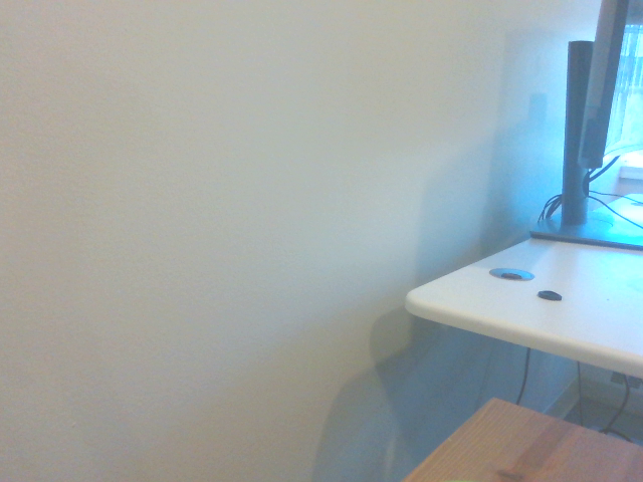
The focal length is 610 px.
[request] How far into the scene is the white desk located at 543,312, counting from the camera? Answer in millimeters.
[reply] That's 800 mm.
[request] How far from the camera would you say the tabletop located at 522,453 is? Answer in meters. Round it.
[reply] It's 0.52 m away.
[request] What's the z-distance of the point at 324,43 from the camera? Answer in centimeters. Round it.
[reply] I'd say 73 cm.
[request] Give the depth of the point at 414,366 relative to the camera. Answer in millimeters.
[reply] That's 1091 mm.
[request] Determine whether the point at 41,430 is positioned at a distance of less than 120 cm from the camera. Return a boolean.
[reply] true
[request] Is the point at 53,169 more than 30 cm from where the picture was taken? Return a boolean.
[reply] true
